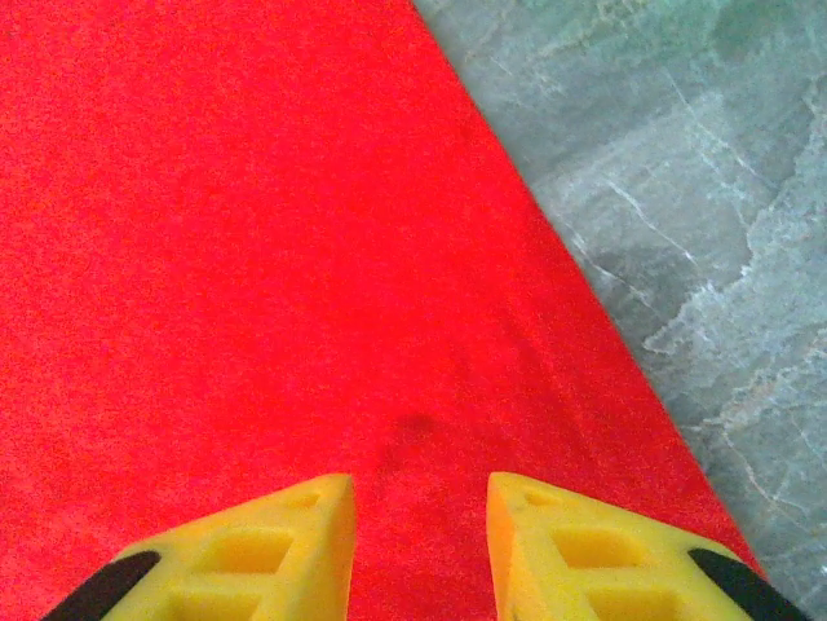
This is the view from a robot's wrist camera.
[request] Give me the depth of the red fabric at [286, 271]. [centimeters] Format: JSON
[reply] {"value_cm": 15.1}
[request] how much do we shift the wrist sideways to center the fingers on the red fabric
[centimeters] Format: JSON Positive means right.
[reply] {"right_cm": -4.0}
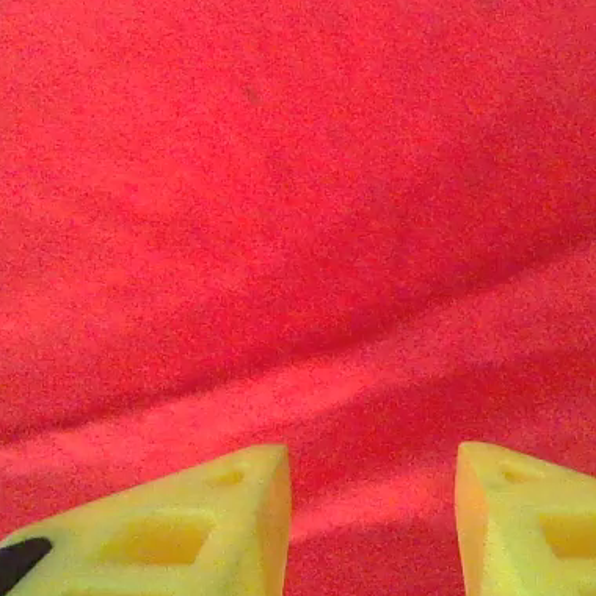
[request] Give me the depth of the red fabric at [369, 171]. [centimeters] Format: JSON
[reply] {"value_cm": 15.0}
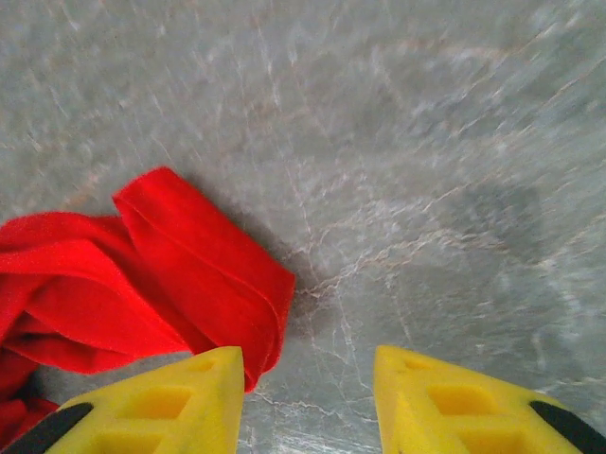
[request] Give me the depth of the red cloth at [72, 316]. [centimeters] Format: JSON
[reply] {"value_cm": 18.4}
